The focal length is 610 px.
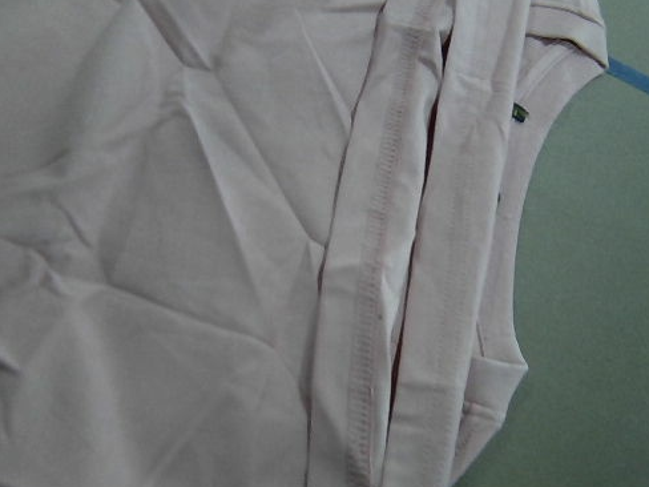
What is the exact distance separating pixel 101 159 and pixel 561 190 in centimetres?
18.0

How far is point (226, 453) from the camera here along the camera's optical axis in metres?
0.190

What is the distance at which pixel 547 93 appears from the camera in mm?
267

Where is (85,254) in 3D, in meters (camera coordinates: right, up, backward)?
(-0.076, -0.004, -0.202)

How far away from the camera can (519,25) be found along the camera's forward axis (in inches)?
10.89

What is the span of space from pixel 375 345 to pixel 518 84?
136 millimetres

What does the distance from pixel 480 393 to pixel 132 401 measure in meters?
0.116

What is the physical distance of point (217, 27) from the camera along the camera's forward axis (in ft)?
0.794

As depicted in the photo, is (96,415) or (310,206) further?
(310,206)

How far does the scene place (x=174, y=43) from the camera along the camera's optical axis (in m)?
0.236

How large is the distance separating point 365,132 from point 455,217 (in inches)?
1.90

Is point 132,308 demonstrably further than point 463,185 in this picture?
No

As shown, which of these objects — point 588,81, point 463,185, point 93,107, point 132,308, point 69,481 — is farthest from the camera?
point 588,81

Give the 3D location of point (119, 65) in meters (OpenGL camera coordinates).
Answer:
(-0.074, 0.064, -0.227)

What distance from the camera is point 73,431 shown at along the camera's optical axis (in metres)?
0.184

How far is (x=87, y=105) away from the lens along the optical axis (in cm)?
21.9

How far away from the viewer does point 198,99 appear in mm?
230

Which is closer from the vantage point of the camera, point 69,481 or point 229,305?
point 69,481

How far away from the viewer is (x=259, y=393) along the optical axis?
198 mm

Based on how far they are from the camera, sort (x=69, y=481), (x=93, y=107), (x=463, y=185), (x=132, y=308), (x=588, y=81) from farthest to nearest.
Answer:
1. (x=588, y=81)
2. (x=463, y=185)
3. (x=93, y=107)
4. (x=132, y=308)
5. (x=69, y=481)

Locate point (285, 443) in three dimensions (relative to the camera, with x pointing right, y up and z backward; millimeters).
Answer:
(-12, -63, -194)

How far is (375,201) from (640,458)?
0.451 feet

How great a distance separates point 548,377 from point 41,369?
0.172m
